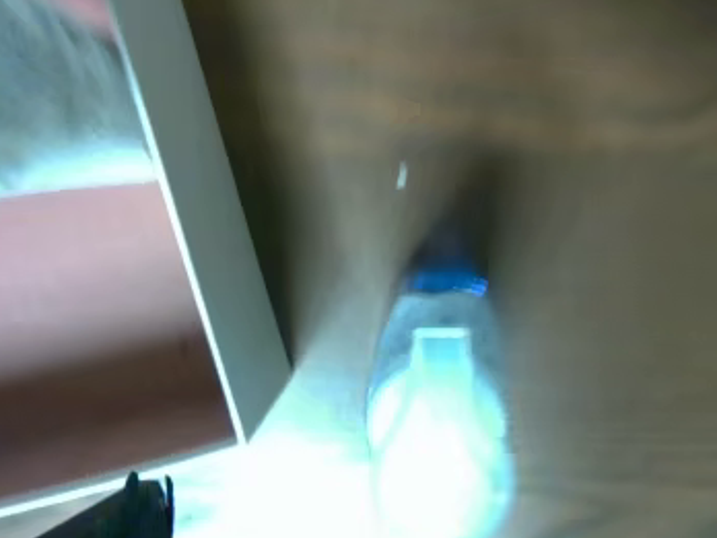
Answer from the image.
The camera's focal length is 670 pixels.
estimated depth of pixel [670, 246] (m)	0.307
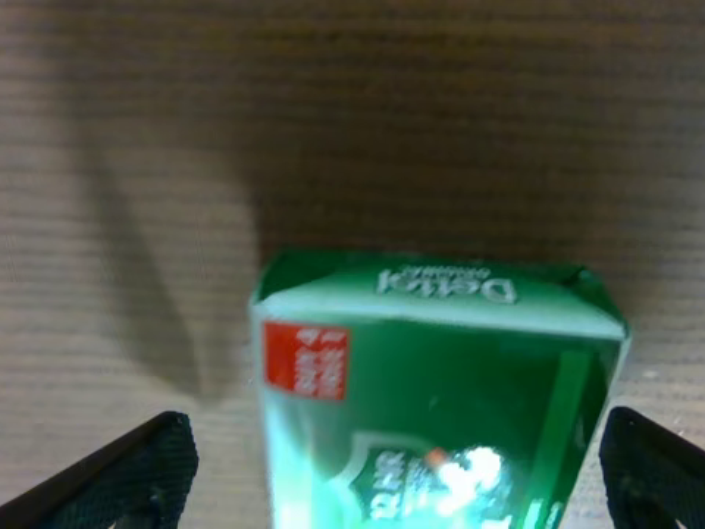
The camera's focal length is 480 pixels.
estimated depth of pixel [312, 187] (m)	0.084
